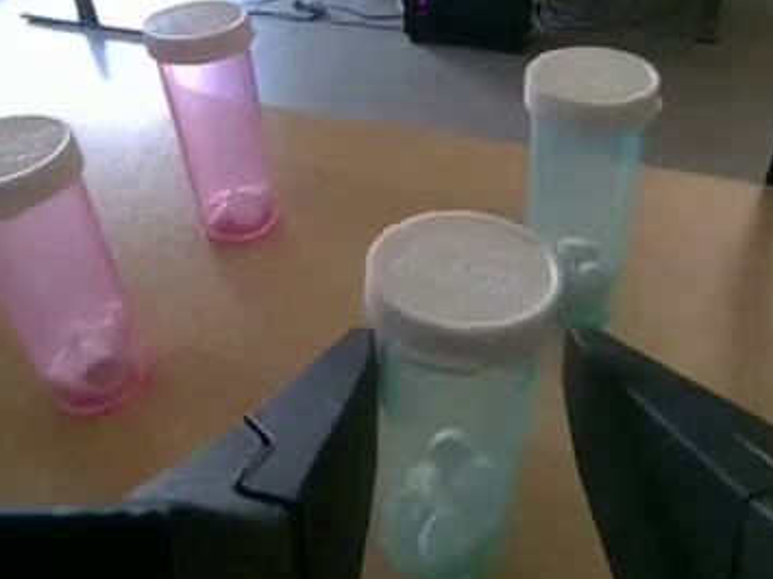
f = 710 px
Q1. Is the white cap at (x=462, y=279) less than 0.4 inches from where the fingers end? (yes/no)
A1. No.

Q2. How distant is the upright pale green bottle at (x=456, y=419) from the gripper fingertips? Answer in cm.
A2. 1.4 centimetres.

